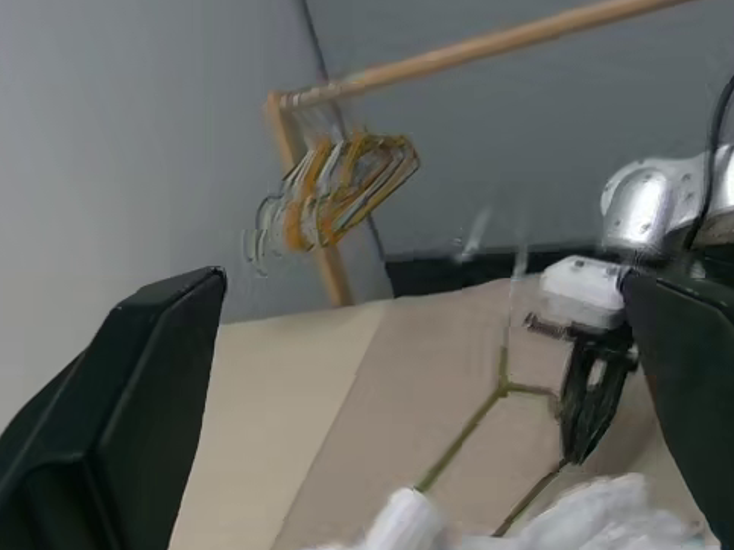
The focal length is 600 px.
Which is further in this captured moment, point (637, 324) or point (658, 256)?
point (658, 256)

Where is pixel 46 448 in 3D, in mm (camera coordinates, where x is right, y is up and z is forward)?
(-33, -18, 61)

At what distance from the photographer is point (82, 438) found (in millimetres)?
62

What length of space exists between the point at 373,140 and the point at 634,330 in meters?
0.757

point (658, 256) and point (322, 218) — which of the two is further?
point (322, 218)

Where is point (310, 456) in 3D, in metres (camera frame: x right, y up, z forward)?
(-0.051, -0.166, 0.552)

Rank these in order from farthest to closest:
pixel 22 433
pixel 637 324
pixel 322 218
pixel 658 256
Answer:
pixel 322 218, pixel 658 256, pixel 637 324, pixel 22 433

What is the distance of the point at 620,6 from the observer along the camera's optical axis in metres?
0.592

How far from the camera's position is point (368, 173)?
0.833m

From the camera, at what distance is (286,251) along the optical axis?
724 millimetres

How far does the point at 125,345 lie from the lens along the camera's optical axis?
72 millimetres

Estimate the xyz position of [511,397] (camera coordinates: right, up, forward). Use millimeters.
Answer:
(129, -109, 540)

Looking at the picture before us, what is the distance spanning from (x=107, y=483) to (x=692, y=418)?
77 millimetres

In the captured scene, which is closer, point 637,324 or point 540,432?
point 637,324

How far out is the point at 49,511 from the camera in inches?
2.41

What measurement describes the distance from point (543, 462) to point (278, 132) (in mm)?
527

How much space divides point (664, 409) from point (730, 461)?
0.017 metres

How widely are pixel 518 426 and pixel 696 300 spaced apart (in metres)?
0.441

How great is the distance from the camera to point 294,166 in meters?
0.785

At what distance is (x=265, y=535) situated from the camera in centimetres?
47.3

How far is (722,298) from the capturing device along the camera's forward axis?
0.261 feet

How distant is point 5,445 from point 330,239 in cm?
64.2

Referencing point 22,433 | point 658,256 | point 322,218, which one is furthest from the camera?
point 322,218
